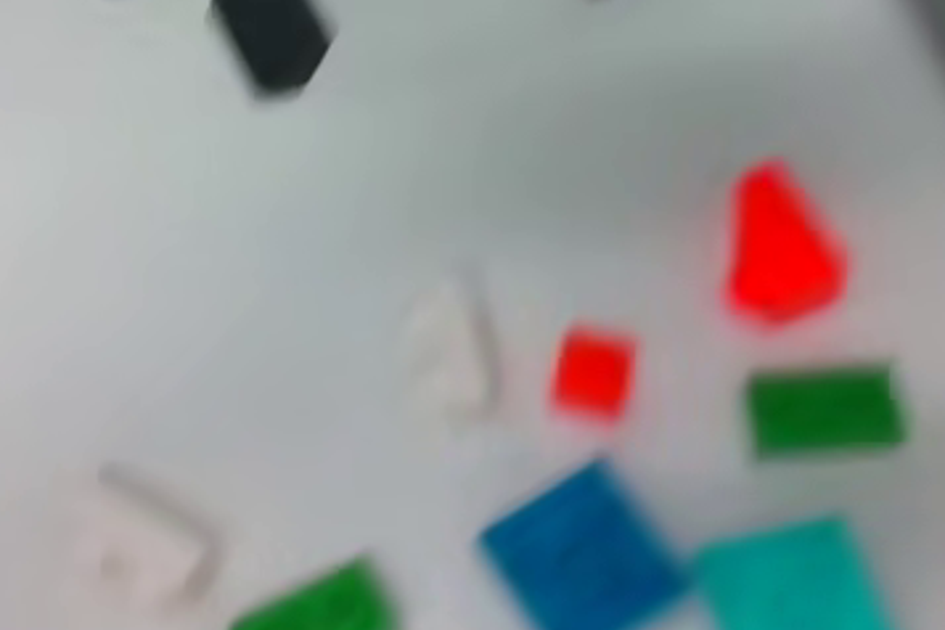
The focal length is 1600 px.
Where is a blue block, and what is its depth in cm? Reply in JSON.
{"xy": [586, 565], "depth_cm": 31.2}
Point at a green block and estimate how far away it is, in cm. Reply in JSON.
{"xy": [332, 620], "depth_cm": 31.1}
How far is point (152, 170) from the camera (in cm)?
38.0
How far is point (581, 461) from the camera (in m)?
0.333
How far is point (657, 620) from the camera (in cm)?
31.1
